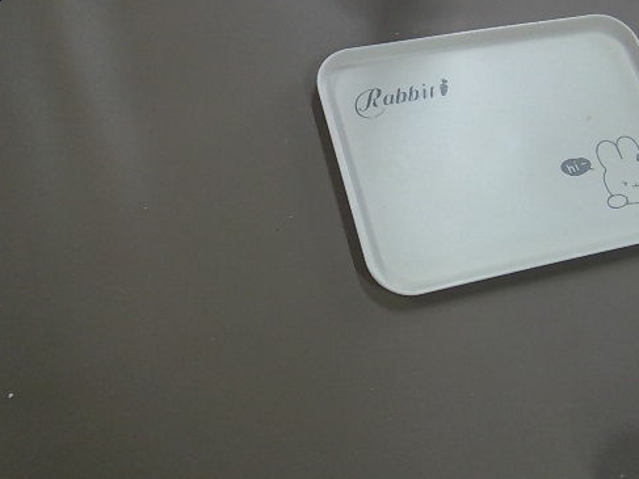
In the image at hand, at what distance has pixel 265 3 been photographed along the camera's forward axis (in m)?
0.54

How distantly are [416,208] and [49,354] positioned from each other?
11.36 inches

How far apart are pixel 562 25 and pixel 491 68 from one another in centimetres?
8.9

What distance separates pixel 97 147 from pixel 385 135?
0.750 ft

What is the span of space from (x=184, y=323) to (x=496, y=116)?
31.1cm

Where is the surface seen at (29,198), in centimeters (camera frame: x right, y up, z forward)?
(-21.5, 3.0, 46.5)

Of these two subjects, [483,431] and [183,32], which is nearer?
[483,431]

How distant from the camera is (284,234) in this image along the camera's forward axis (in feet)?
1.55

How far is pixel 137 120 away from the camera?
49.4 cm

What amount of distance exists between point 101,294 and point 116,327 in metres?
0.03

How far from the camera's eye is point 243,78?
1.691 feet

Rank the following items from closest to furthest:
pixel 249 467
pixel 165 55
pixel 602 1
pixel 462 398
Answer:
1. pixel 249 467
2. pixel 462 398
3. pixel 165 55
4. pixel 602 1

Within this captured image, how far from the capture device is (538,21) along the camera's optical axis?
555mm

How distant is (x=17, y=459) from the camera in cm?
40.4

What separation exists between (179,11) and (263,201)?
193mm

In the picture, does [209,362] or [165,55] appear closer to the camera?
[209,362]

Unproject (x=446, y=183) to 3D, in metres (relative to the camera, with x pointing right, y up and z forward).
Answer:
(0.104, 0.046, 0.496)

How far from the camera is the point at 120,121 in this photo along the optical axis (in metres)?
0.49

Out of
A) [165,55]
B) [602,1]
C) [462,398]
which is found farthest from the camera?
[602,1]

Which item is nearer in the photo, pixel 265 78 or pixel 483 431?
pixel 483 431

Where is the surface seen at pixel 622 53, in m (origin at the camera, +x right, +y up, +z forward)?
(0.284, 0.175, 0.557)

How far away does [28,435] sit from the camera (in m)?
0.41

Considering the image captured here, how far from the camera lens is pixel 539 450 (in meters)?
0.43
